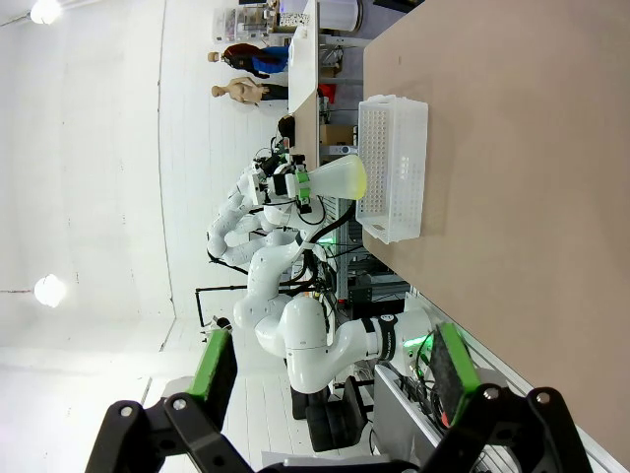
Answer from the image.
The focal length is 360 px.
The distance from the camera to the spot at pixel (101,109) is 421.1 centimeters.
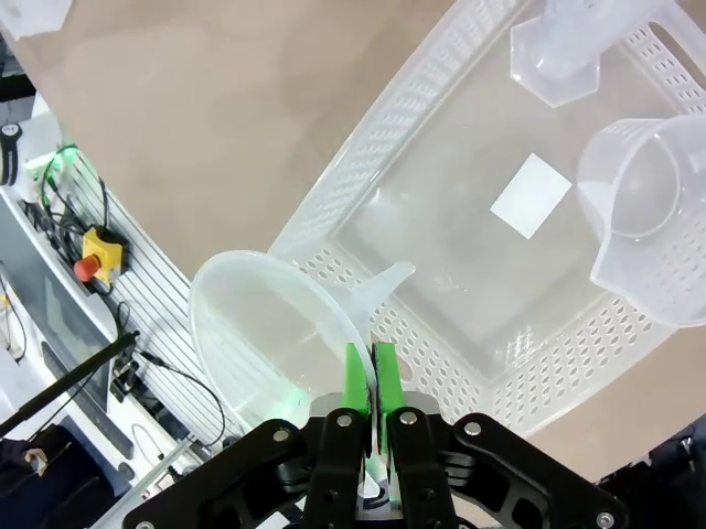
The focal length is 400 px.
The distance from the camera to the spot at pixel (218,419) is 72.9 centimeters.
